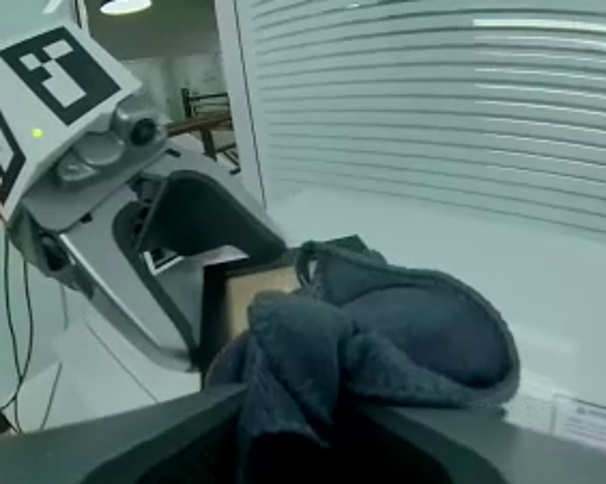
Distance (the spot at pixel x=121, y=74, the spot at pixel x=400, y=422) (mm) = 207
depth reading for the spot at pixel x=400, y=422 (mm) = 80
viewer distance to the spot at pixel x=497, y=368 (mm) = 92
camera range to the spot at pixel x=145, y=115 (mm) = 160
